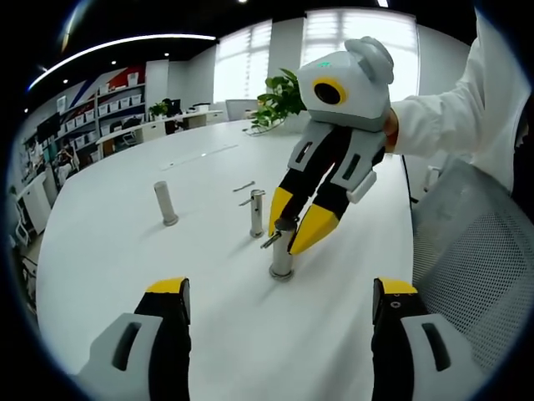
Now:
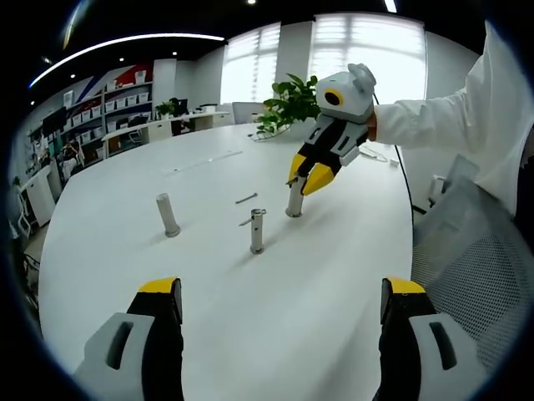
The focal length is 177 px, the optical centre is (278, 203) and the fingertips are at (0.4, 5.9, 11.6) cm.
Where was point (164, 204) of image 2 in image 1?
[162, 191]
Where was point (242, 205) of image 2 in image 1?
[240, 193]
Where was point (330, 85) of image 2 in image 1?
[323, 72]
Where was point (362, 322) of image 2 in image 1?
[360, 317]
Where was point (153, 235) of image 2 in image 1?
[152, 225]
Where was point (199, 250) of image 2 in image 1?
[199, 237]
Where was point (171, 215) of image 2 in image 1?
[169, 203]
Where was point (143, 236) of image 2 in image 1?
[141, 227]
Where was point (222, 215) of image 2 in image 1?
[220, 204]
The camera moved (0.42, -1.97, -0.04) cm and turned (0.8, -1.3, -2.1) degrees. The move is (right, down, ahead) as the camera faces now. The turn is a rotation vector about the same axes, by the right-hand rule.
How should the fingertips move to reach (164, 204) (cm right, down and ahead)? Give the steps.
In image 1: (162, 191)
Lens distortion: too large to triangulate
Estimated depth ≈ 20.8 cm
Right of the camera ≈ -15.8 cm
Down from the camera ≈ 0.0 cm
Offset = (right, down, depth) - fingertips = (-15.8, 0.0, 20.8) - (0.4, 5.9, 11.6) = (-16.2, -5.9, 9.2) cm
Would the fingertips close on that exact spot? no
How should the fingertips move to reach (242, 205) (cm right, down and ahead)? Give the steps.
In image 1: (240, 193)
Lens distortion: small
With the camera's turn undone = (240, 193) rotated by (-0.8, 1.3, 2.1) degrees = (245, 194)
Shift in y = 194 - 205 = -11 px
Pixels from centre = 194 - 203 = -9 px
Depth = (focal length · move down - pixels from centre · move ahead) / shift = (177 · (-1.97) - (-9) · (-0.04)) / (-11) = (-348.69 - 0.36) / (-11) = -349.05 / (-11) = 31.7 cm
Right of the camera = (x - centre x) · depth / focal length = (242 - 278) · 31.7 / 177 = -6.4 cm
Down from the camera = (y - centre y) · depth / focal length = (205 - 203) · 31.7 / 177 = 0.4 cm
Offset = (right, down, depth) - fingertips = (-6.4, 0.4, 31.7) - (0.4, 5.9, 11.6) = (-6.8, -5.5, 20.1) cm
Would the fingertips close on that exact spot? no
